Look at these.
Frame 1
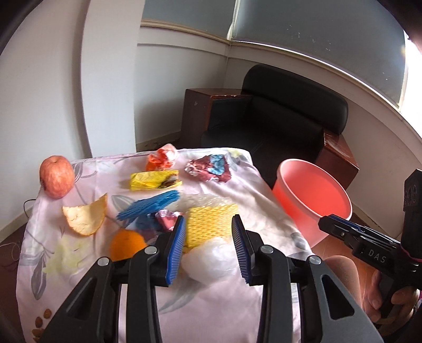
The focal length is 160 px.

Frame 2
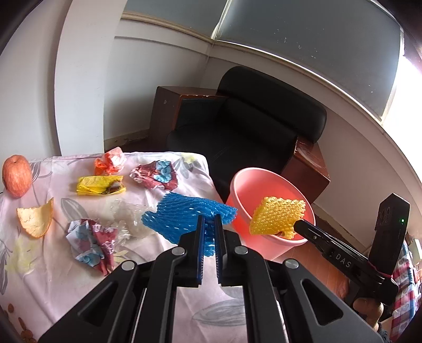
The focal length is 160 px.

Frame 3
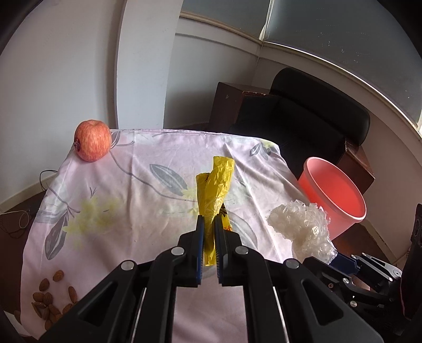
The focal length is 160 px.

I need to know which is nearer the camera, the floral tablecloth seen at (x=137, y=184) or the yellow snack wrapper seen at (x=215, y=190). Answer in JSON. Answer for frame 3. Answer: {"value": "yellow snack wrapper"}
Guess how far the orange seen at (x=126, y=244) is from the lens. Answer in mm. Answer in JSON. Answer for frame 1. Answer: {"value_mm": 172}
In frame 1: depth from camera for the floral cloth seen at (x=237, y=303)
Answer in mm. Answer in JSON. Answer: {"value_mm": 160}
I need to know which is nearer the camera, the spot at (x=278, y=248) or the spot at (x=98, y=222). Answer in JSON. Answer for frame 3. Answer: {"value": "spot at (x=98, y=222)"}
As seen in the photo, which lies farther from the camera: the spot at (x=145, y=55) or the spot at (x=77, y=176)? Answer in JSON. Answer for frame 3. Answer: {"value": "spot at (x=145, y=55)"}
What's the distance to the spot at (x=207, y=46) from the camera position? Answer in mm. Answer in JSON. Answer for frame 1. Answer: {"value_mm": 1000}
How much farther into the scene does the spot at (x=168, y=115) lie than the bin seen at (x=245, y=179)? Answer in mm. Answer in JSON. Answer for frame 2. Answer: {"value_mm": 354}
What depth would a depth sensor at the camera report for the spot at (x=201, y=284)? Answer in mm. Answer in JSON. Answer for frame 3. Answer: {"value_mm": 159}
